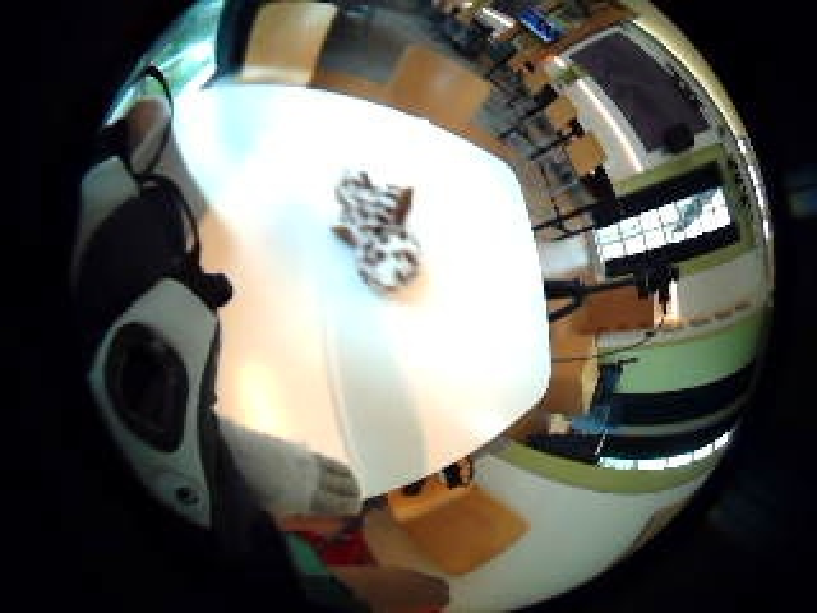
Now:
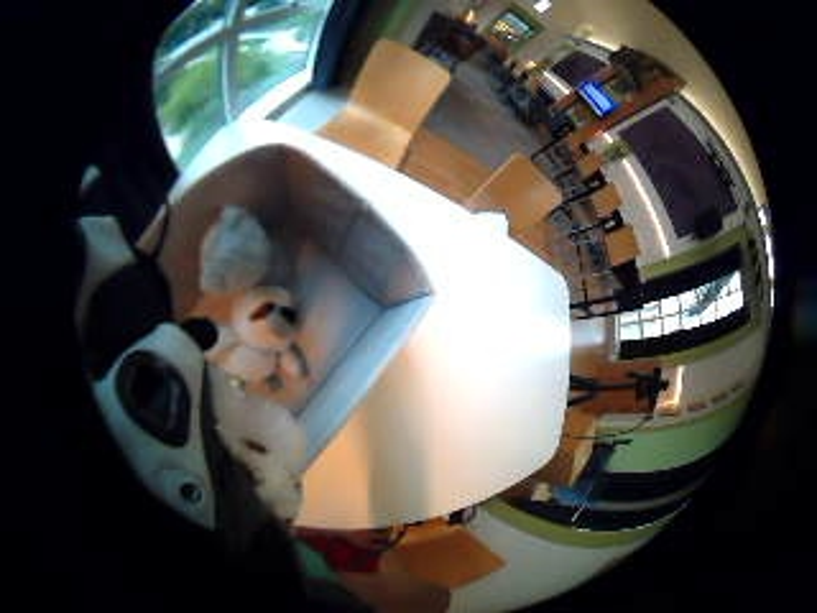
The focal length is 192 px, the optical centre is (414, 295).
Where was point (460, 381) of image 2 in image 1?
[333, 272]
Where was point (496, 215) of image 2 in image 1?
[420, 120]
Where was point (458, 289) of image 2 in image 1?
[322, 161]
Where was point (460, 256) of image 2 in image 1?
[328, 131]
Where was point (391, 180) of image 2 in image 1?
[250, 94]
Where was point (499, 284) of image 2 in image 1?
[394, 155]
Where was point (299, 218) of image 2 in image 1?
out of view
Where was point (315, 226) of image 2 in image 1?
out of view
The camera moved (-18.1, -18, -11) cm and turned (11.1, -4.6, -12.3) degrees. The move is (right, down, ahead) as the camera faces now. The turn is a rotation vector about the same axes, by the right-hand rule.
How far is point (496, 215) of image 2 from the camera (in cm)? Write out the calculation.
Match in image 1: (420, 120)
Lens distortion: too large to triangulate
Depth by eye ≈ 80.9 cm
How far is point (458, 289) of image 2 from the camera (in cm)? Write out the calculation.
Match in image 1: (322, 161)
Lens distortion: too large to triangulate
Depth by eye ≈ 41.7 cm
